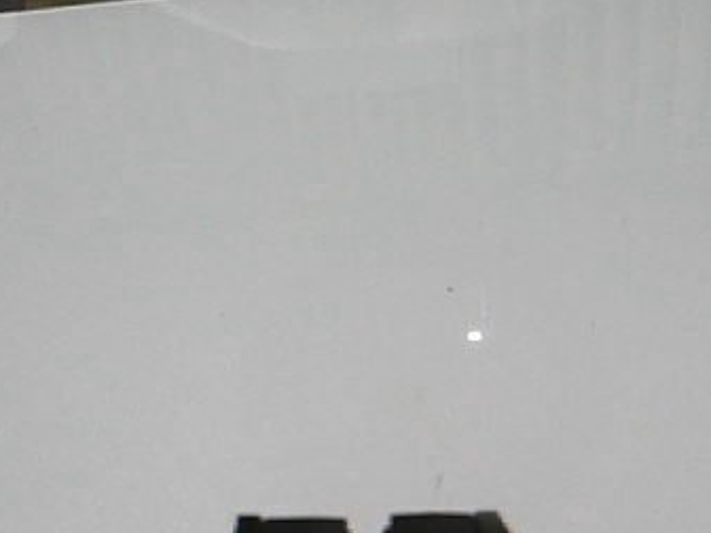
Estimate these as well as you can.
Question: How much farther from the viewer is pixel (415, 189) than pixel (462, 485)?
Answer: Around 18.5 cm, I think.

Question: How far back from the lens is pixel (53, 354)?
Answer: Around 43.8 cm.

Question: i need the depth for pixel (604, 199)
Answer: 50.1 cm or so.

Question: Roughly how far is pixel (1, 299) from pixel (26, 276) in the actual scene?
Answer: About 2.0 cm, straight-line.

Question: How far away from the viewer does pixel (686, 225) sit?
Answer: Roughly 47.2 cm from the viewpoint.

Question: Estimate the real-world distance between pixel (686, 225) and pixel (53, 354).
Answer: Around 28.3 cm, point to point.

